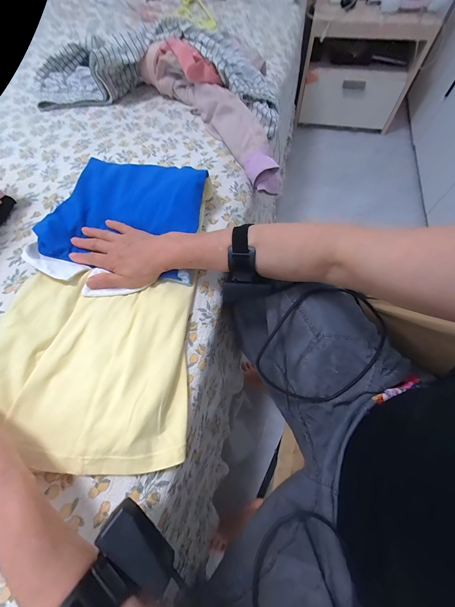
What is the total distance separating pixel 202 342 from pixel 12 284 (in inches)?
12.47

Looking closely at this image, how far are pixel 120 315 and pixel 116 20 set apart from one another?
3.292ft

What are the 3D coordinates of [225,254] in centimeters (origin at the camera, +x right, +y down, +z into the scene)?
(-0.3, -6.5, 31.3)

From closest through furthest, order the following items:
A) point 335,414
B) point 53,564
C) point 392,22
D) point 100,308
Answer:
point 53,564 < point 100,308 < point 335,414 < point 392,22

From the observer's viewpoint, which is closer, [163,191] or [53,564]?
[53,564]

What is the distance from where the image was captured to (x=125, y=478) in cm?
26.4

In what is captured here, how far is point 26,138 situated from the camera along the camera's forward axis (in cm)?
53.3

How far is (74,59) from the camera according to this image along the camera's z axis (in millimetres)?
596

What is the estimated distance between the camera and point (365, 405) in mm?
350

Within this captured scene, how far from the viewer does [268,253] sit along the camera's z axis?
0.303m

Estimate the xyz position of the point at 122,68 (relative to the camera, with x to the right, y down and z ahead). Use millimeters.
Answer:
(-248, -556, 566)

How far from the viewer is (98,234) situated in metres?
0.378

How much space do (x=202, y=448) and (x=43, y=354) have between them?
0.943 feet

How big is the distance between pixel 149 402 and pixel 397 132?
165.8 cm

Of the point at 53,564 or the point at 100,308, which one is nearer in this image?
the point at 53,564

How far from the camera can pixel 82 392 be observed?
0.284 meters

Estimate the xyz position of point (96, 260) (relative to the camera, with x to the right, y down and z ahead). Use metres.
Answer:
(-0.197, -0.064, 0.360)

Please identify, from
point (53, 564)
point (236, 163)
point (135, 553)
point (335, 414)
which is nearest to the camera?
point (53, 564)

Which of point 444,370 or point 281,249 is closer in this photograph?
point 281,249

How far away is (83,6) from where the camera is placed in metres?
0.798

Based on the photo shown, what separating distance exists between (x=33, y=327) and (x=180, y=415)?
0.727 ft

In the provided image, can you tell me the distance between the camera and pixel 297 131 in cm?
120.8

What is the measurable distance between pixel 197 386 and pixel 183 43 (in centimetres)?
68.1
